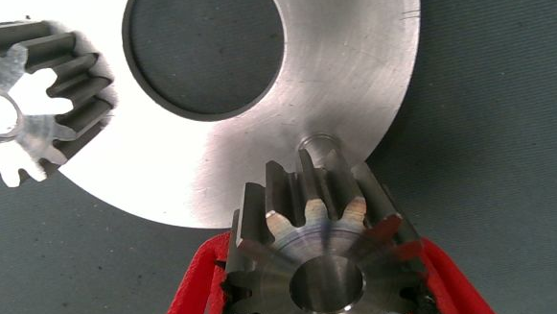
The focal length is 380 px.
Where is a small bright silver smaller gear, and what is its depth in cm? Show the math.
Pixel: (323, 254)
Edges: (241, 313), (391, 203)
Apparent size = √((391 − 241)² + (313 − 203)²) = 186 px
Actual size ≈ 3.9 cm
Depth = focal length × actual size / apparent size = 380 × 3.9 / 186 = 8.0 cm
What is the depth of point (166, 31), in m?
0.12
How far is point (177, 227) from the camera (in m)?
0.15
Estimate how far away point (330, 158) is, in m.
0.09
